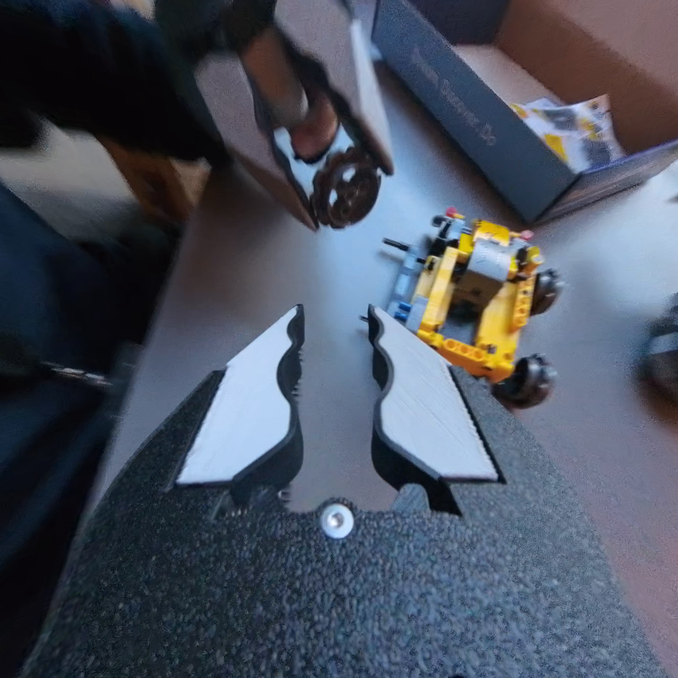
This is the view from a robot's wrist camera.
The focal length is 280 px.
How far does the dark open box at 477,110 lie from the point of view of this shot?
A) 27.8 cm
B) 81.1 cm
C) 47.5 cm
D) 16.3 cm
A

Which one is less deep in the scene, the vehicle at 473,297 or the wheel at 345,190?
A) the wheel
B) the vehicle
A

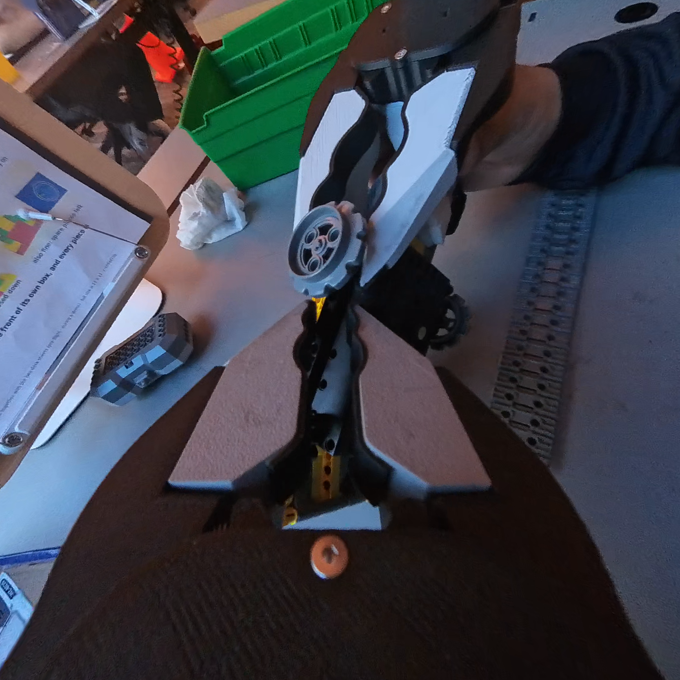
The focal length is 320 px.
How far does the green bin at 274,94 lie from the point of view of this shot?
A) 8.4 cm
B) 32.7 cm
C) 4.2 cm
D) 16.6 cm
B

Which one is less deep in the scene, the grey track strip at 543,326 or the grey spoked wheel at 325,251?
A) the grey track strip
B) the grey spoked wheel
B

